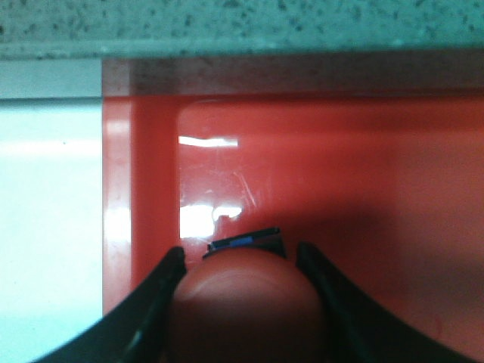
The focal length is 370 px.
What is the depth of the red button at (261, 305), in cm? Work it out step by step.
Actual size ≈ 3.4 cm
Edge pixels: (171, 305), (321, 305)
Size in the image = 321 - 171 = 150 px
Depth = focal length * actual size / size in the image = 370 * 3.4 / 150 = 8.4 cm
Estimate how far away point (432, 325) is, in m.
0.17
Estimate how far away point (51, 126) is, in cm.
18.4
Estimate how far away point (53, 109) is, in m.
0.18
